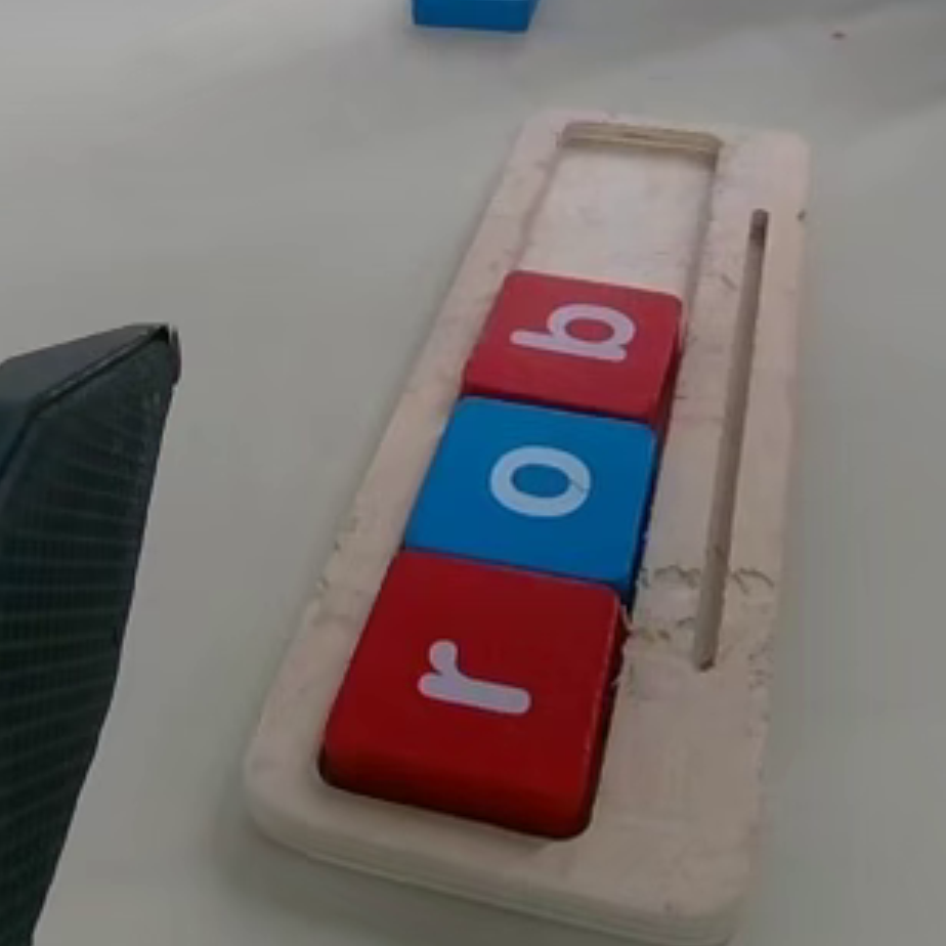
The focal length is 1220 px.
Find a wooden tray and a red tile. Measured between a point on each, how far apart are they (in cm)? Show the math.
Wooden tray: at (683, 210), depth ~ 25.6 cm
Red tile: at (474, 701), depth ~ 15.3 cm
Difference across the image ~ 8.1 cm
Depth difference = 25.6 - 15.3 = 10.3 cm
Distance = sqrt(difference across the image**2 + depth difference**2) = sqrt(8.1**2 + 10.3**2) = 13.1 cm
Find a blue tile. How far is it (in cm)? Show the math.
Location: (535, 486)
Opposite edges: (431, 464), (644, 513)
Apparent span = sqrt((644 - 431)**2 + (513 - 464)**2) = 219 px
Actual span ~ 3.3 cm
Depth = focal length * actual span / apparent span = 1220 * 3.3 / 219 = 18.4 cm
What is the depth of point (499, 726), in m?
0.15
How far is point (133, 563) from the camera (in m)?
0.09
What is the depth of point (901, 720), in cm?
17.0
